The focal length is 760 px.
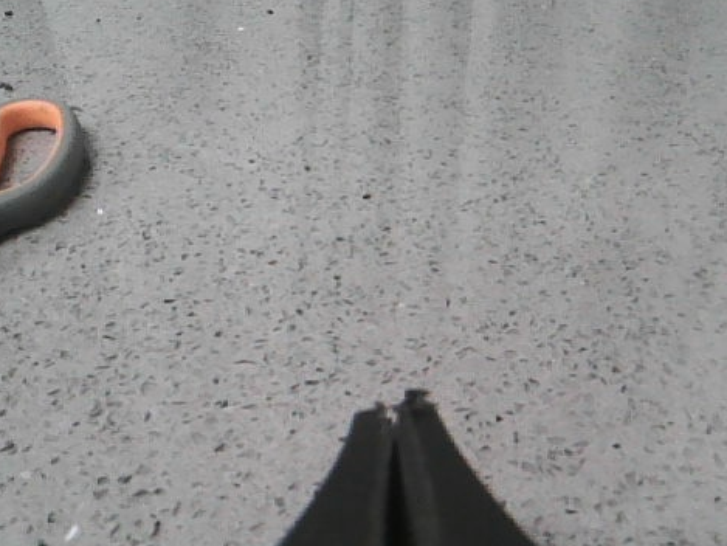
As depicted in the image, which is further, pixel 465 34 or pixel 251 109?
pixel 465 34

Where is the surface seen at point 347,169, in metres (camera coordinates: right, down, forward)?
(-0.005, -0.035, 0.260)

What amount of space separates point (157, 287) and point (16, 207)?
0.05 metres

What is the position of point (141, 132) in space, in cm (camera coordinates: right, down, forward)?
(-8.1, -5.1, 28.1)

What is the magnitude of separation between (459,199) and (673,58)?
15.3cm

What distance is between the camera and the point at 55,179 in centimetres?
23.8

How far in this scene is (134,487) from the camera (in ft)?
0.53

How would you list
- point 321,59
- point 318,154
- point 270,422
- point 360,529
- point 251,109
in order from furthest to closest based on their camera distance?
point 321,59 > point 251,109 > point 318,154 > point 270,422 > point 360,529

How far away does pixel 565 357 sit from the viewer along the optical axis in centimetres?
18.8

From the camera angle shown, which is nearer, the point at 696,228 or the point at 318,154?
the point at 696,228

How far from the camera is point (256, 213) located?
0.786 ft

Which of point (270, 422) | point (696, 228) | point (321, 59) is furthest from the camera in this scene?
point (321, 59)

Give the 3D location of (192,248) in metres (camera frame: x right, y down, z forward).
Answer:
(-0.050, -0.007, 0.226)

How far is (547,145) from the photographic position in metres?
0.27

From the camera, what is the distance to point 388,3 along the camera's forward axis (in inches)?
15.19

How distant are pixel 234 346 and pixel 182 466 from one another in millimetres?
36

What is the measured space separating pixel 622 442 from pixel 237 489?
3.30 inches

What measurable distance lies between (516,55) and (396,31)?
2.35 inches

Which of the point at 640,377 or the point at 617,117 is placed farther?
the point at 617,117

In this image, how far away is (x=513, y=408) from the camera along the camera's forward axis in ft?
0.58

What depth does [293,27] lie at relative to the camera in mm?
362

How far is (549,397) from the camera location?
0.583 ft

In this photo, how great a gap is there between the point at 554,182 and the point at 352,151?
0.234 feet
